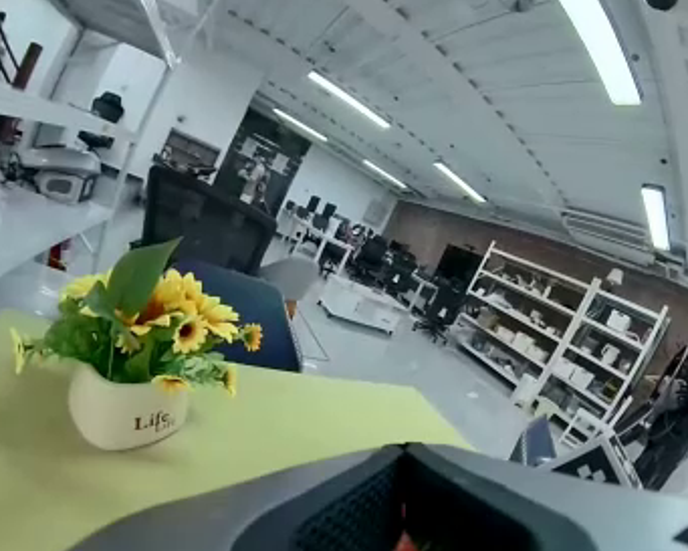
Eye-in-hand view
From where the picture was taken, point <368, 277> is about 477.1 centimetres away.
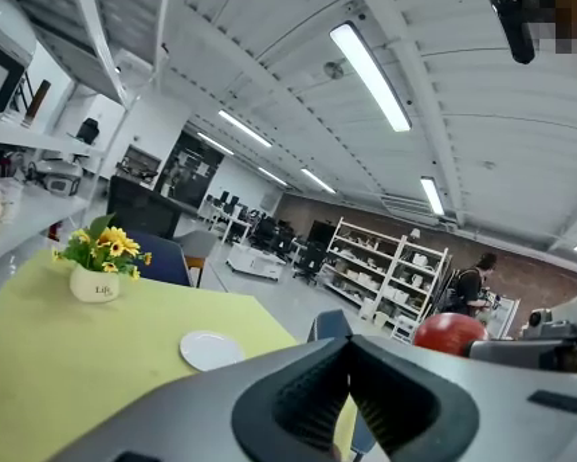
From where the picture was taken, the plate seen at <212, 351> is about 45.1 centimetres away.
